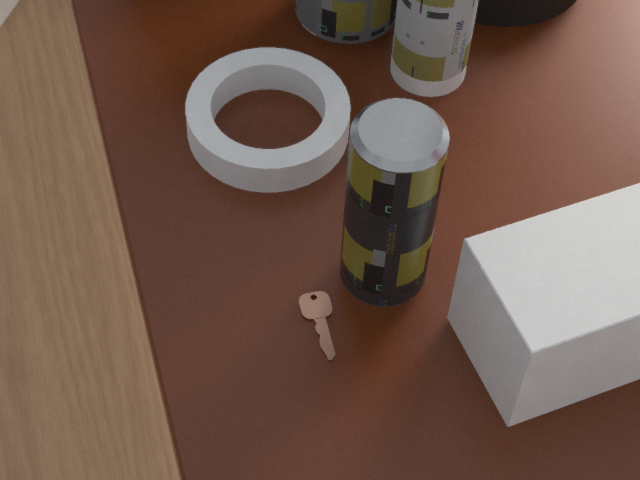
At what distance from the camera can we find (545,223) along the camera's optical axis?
670 mm

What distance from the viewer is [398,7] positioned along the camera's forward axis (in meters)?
0.799

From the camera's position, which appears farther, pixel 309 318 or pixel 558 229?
pixel 309 318

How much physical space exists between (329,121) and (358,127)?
0.152 meters

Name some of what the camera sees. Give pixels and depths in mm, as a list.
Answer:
- can (391, 199): 643 mm

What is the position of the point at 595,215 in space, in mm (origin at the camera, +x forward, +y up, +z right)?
(674, 14, 154)

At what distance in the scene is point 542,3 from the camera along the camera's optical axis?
86.3 centimetres

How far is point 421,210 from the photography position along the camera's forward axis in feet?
2.155

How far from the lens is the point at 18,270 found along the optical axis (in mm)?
1854

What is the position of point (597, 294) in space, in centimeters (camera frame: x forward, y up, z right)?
(64.2, -2.9, 14.8)

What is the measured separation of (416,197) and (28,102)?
1.537 m

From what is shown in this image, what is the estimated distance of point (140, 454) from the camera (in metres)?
1.675

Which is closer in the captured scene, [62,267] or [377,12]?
[377,12]

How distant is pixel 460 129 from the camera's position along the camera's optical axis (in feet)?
2.688

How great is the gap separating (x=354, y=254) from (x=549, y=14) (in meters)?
0.289

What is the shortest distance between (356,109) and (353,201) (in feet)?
0.580

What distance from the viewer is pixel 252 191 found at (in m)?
0.781

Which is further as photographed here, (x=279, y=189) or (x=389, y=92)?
(x=389, y=92)
